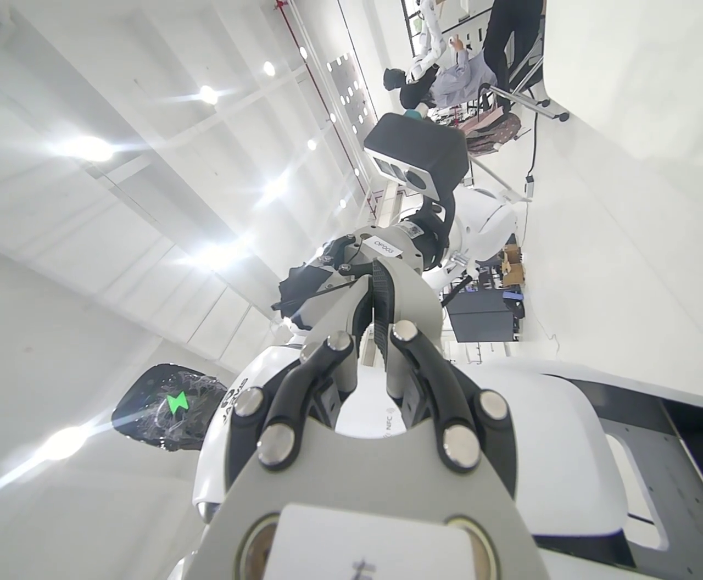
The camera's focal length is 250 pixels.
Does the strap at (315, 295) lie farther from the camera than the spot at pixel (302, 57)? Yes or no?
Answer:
no
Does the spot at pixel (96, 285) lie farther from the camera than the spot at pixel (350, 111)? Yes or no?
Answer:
no
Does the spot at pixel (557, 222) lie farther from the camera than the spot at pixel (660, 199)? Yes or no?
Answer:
yes
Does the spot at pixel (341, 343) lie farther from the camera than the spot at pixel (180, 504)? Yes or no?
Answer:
no
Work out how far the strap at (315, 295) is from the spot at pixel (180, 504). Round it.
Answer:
5.0 meters
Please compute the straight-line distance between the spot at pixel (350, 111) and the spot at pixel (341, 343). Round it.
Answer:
7.5 meters
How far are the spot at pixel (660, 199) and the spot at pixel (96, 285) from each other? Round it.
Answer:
5.0 meters
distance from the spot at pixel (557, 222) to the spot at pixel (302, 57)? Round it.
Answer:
6.3 meters
